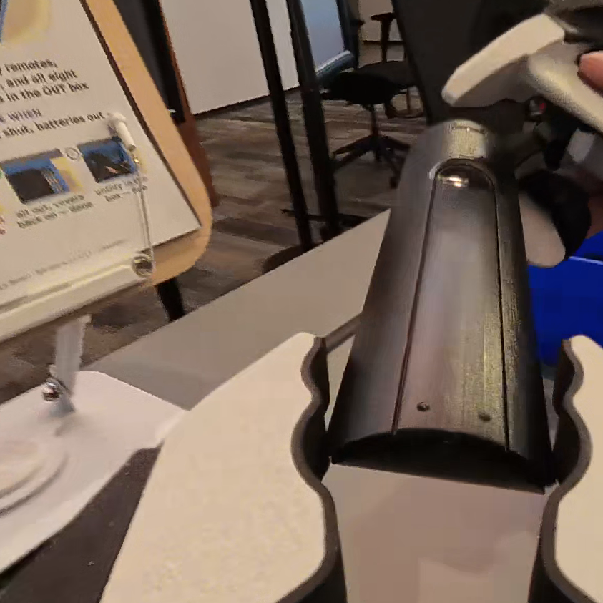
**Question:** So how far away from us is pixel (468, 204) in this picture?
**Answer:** Pixel (468, 204) sits about 159 millimeters away.

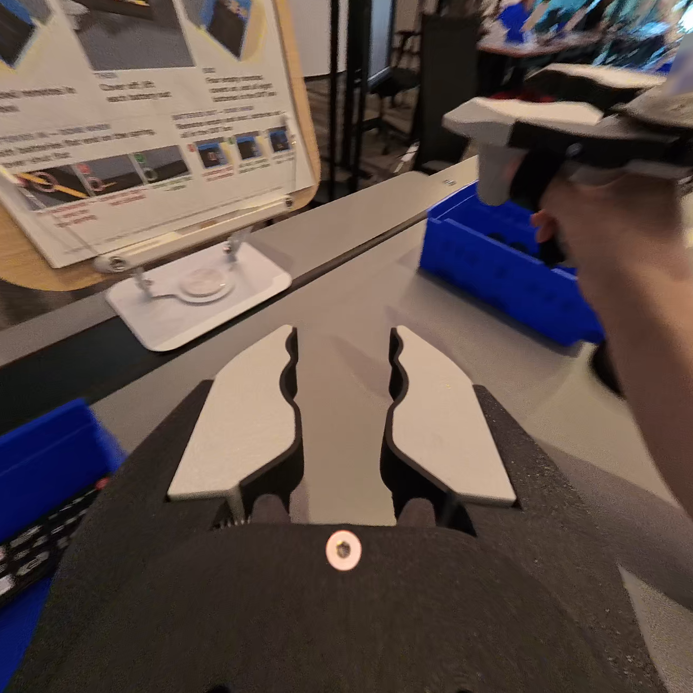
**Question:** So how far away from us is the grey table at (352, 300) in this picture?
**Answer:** The grey table at (352, 300) sits about 455 millimeters away.

